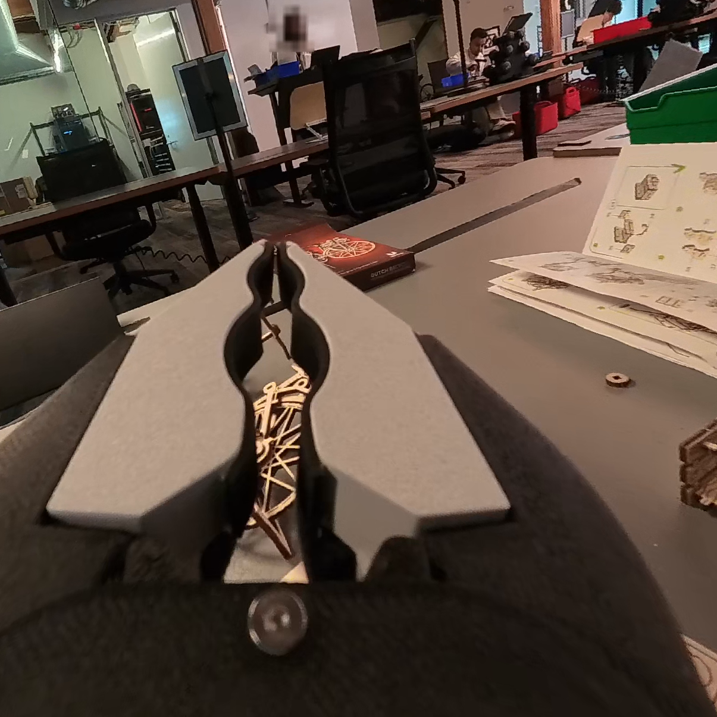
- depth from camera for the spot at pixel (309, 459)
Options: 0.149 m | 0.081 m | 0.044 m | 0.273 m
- 0.081 m
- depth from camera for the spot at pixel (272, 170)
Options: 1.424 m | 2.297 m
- 2.297 m
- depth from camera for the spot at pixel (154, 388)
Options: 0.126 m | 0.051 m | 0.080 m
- 0.080 m
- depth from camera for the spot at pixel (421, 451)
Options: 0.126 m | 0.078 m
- 0.078 m
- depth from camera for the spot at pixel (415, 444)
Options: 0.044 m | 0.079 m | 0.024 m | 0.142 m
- 0.079 m
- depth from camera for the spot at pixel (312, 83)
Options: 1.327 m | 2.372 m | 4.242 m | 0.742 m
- 2.372 m
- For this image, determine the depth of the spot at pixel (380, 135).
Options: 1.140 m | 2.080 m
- 2.080 m
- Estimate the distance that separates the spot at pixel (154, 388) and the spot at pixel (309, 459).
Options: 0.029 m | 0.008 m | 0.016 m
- 0.029 m
